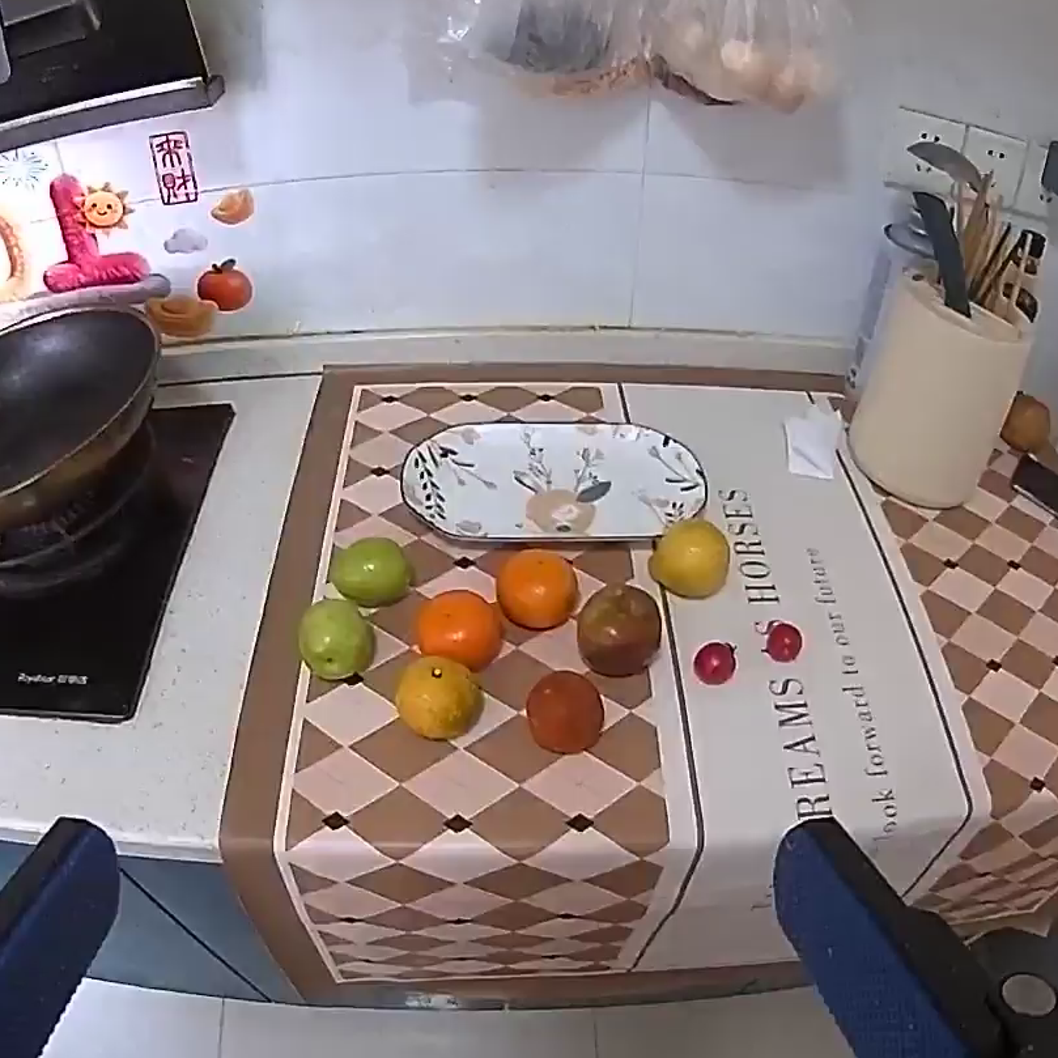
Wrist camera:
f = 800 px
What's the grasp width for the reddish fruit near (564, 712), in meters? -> 0.056 meters.
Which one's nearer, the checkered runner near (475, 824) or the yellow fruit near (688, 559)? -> The checkered runner.
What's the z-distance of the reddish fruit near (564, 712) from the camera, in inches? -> 21.2 inches.
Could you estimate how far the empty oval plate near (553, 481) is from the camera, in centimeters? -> 73.9 centimeters.
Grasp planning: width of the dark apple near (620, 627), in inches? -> 2.4 inches.
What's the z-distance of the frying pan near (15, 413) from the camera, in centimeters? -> 74.3 centimeters.
